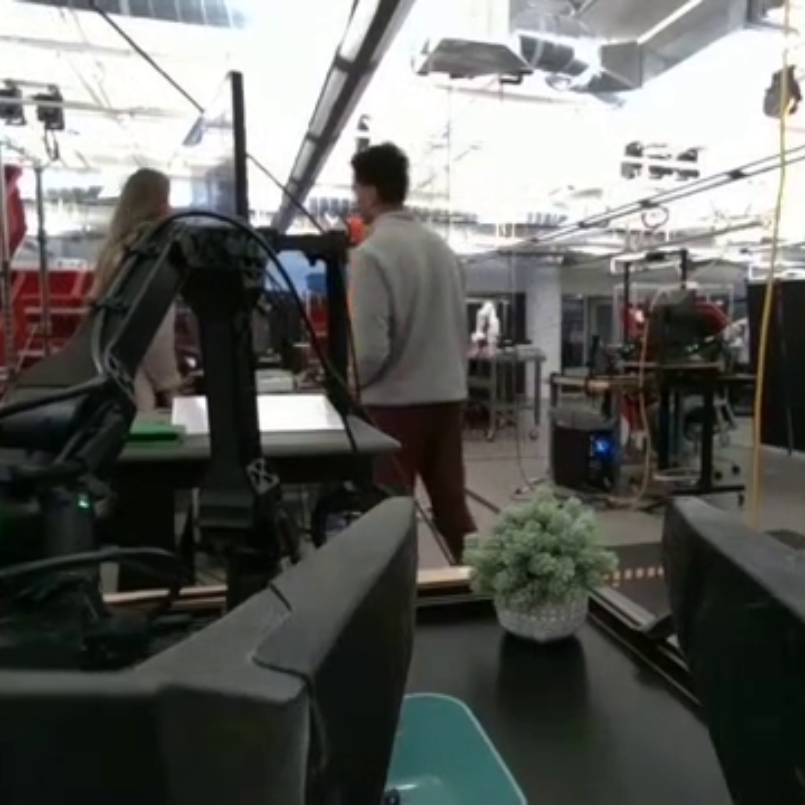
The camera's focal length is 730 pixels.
Should the end effector go left or right so it's aligned with the teal tray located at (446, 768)?
Left.
Measured only along the gripper's pointing direction, how far away from the fingertips is the teal tray?
About 26.0 centimetres.
To aim straight at the teal tray, how far up or down in the gripper frame should the gripper travel?
Down by 32.9 centimetres.
